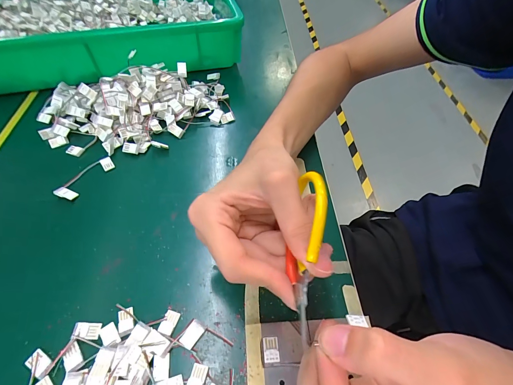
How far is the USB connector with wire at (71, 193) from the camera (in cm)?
30.2
